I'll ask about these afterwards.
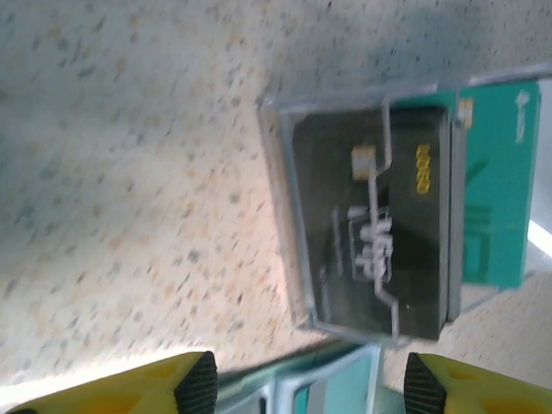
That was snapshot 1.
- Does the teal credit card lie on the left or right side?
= right
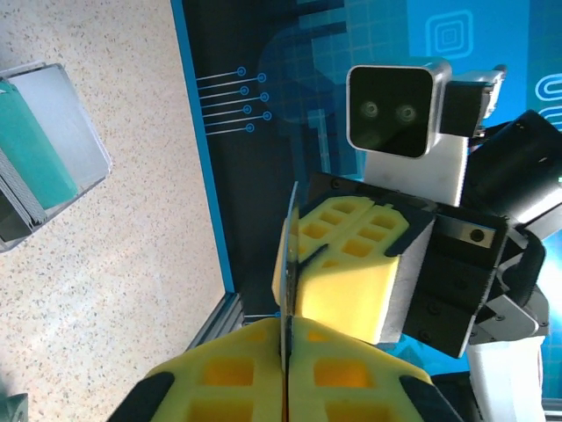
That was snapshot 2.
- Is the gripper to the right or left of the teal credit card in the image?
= right
